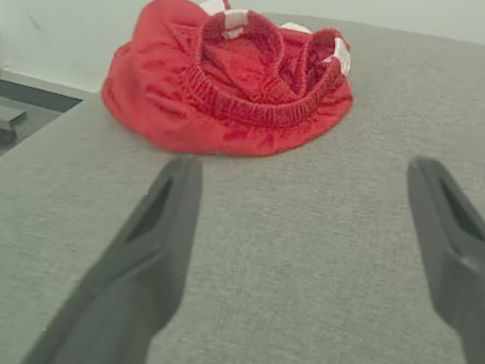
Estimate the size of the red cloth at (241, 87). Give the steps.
Real span ~ 16.9 cm
Edges: (112, 62), (348, 108)
Span in pixels = sqrt((348 - 112)**2 + (108 - 62)**2) = 240 px
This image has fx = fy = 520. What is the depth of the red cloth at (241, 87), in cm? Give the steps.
Depth = focal length * real span / span in pixels = 520 * 16.9 / 240 = 36.6 cm
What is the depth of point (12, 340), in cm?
22.9
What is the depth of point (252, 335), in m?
0.23
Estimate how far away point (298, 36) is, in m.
0.38
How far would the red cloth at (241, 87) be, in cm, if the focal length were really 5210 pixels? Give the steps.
Depth = focal length * real span / span in pixels = 5210 * 16.9 / 240 = 366.9 cm
